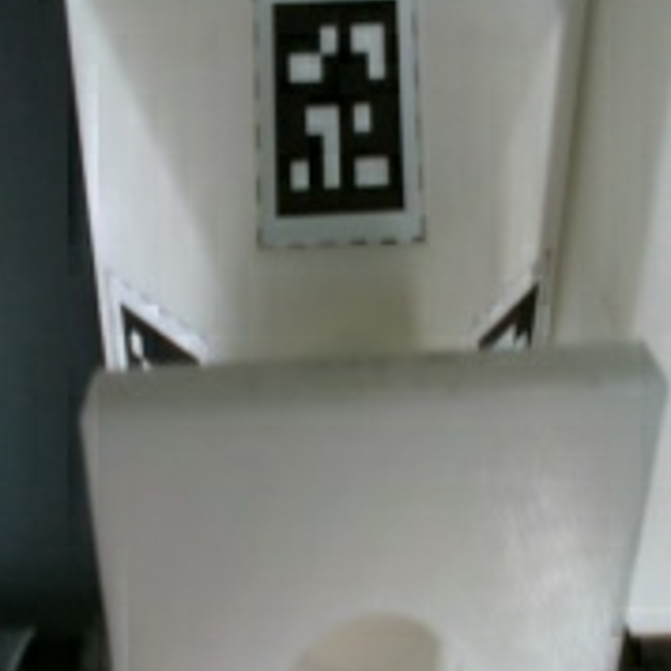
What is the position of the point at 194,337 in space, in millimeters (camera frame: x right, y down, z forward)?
(-24, 0, 99)

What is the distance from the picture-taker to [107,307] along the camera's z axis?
0.334 feet

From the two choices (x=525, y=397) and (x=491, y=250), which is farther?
(x=491, y=250)

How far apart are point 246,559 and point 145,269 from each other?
0.053m

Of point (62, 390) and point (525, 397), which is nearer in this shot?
point (525, 397)

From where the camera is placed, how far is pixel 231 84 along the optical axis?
0.308ft

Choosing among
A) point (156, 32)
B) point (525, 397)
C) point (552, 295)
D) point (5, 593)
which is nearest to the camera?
point (525, 397)

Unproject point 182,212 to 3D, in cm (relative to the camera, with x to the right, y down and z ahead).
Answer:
(-2.5, -1.1, 9.5)

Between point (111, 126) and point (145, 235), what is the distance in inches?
0.43

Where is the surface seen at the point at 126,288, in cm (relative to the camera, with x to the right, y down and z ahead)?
(-3.6, -0.5, 10.1)

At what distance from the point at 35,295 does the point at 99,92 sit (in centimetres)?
3.6

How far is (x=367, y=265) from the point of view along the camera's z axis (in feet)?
0.316

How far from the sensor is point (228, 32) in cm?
9.4

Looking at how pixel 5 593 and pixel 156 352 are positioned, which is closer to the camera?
pixel 156 352

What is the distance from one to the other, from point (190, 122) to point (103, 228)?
19mm

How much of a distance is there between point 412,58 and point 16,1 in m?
0.068

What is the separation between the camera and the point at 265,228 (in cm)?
9.5

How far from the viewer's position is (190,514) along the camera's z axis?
53 mm

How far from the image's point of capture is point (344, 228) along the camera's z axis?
0.313 feet

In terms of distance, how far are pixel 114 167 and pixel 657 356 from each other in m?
0.089

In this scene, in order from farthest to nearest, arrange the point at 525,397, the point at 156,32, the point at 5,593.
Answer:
the point at 5,593 → the point at 156,32 → the point at 525,397

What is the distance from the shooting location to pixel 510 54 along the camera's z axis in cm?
9.9

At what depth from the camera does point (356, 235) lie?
0.314ft
